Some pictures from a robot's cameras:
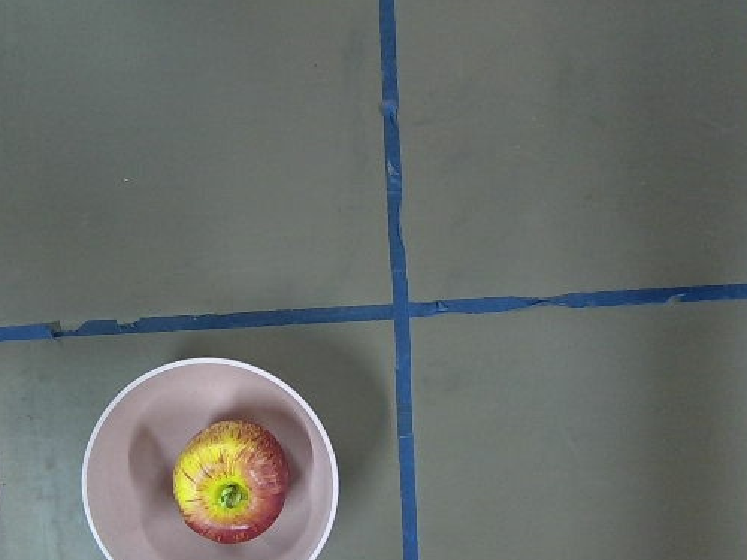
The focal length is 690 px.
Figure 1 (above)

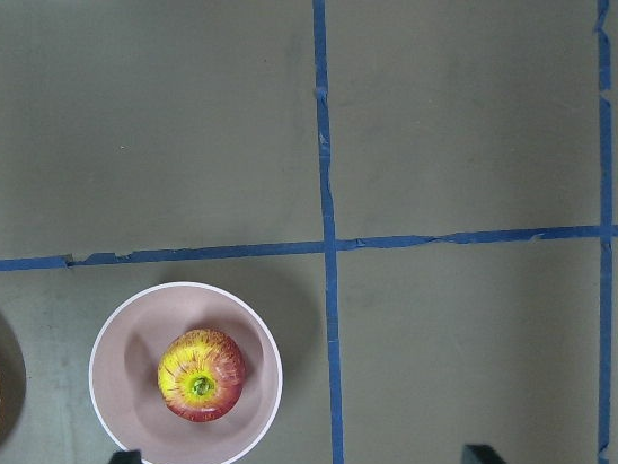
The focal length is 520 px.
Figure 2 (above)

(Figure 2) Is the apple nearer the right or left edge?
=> left
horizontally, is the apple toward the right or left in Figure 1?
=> left
